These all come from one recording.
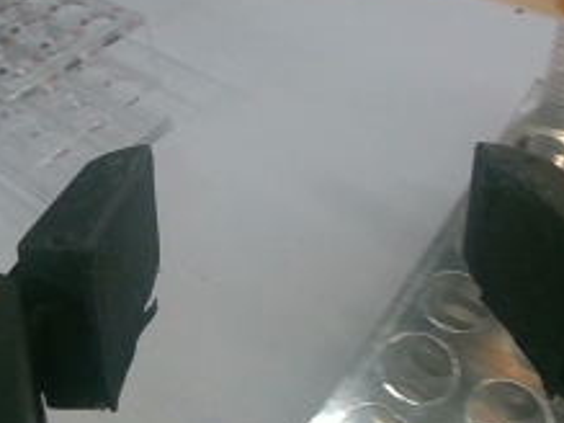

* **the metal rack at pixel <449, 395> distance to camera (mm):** 140
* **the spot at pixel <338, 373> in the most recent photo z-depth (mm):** 223
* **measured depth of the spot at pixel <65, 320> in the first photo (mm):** 73
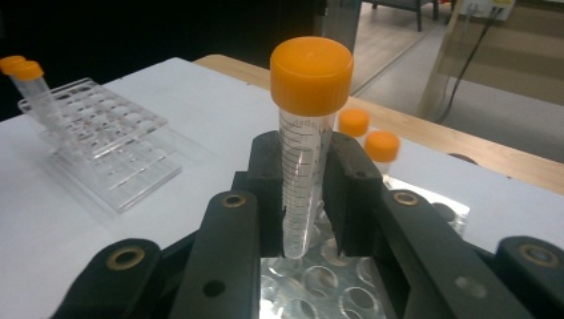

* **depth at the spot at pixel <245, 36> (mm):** 1280
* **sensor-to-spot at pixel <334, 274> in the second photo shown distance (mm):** 176
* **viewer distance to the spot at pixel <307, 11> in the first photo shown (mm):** 389
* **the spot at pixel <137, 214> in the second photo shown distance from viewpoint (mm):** 291
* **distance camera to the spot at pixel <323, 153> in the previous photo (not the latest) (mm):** 299
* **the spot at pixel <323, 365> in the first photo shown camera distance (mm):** 224
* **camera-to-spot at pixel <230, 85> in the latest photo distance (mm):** 505
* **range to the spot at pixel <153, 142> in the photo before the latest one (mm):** 311
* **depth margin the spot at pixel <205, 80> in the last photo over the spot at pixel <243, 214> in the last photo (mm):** 455
